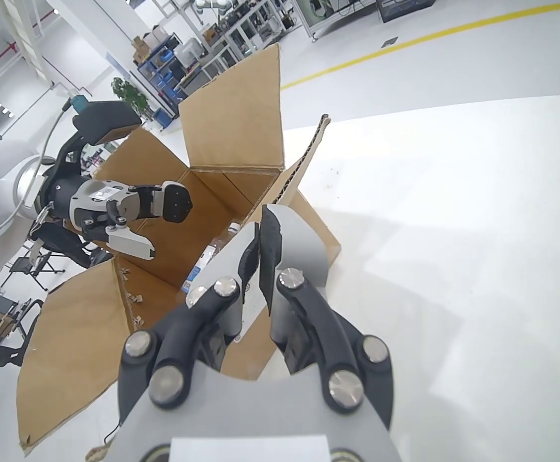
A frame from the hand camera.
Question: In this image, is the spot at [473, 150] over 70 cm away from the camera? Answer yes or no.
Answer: No.

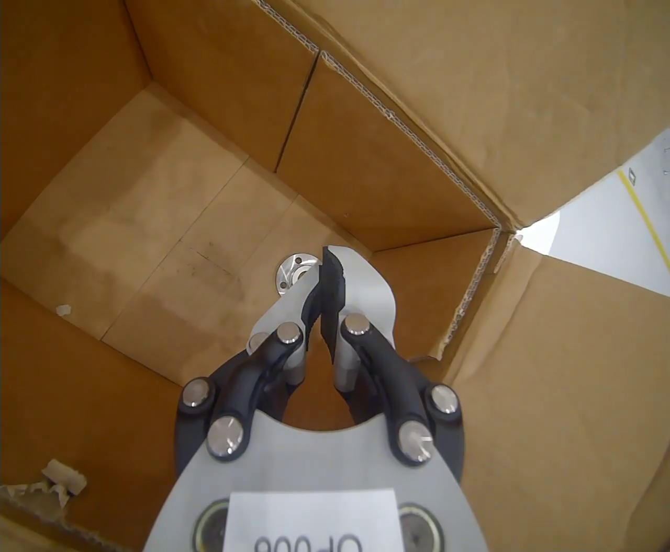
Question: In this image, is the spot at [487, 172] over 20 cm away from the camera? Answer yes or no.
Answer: No.

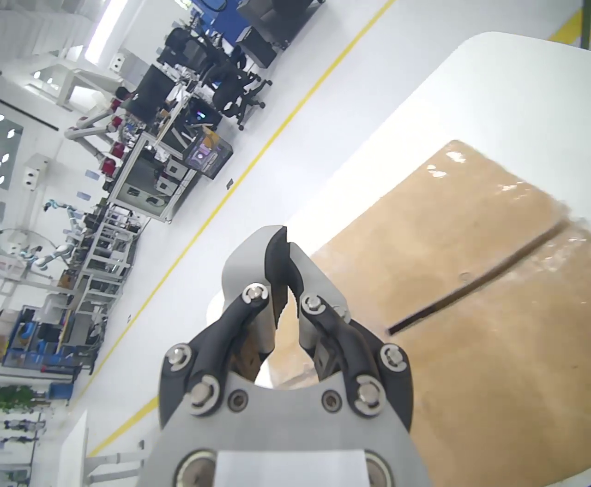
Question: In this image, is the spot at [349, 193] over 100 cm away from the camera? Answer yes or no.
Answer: No.

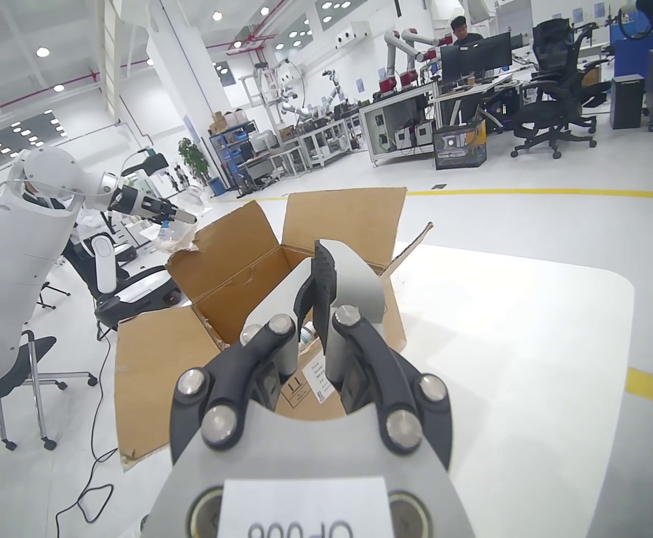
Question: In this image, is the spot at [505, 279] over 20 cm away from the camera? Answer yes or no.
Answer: Yes.

